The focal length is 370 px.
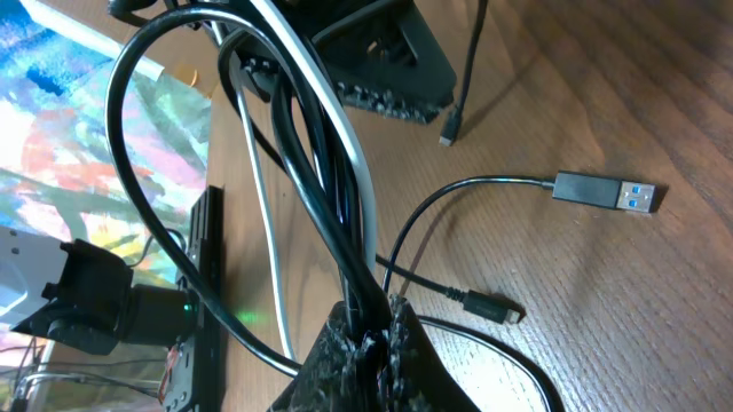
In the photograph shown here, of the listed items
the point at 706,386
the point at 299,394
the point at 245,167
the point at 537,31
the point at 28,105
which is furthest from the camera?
the point at 28,105

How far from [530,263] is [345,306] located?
0.14 meters

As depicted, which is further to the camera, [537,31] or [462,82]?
[462,82]

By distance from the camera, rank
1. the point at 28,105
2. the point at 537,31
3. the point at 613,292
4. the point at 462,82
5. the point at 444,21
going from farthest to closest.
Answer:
the point at 28,105 > the point at 444,21 > the point at 462,82 > the point at 537,31 > the point at 613,292

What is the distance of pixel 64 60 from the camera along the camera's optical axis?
73.0 cm

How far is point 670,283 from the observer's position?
0.481 feet

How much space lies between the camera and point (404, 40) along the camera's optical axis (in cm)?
13.3

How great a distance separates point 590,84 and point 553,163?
47 mm

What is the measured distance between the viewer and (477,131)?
245 mm

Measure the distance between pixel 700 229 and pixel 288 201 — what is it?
33.5cm

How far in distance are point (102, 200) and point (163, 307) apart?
2.621ft

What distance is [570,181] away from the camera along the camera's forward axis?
186 millimetres

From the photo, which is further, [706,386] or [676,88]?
[676,88]

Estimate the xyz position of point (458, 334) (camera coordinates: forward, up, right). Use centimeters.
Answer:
(20.4, -7.2, 5.3)

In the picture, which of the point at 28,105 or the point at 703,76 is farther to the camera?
the point at 28,105

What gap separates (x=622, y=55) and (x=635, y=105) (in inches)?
1.27

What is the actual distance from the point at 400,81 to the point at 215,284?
40.2 cm

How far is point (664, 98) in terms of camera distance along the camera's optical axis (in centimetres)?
17.0

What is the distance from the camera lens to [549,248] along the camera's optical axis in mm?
186

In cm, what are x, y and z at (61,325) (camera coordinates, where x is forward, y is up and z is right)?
(32.5, -10.7, -26.7)

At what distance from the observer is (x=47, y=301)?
0.32m

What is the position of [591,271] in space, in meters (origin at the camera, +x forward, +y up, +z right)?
(0.168, -0.031, 0.104)

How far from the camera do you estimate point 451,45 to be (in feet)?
0.96
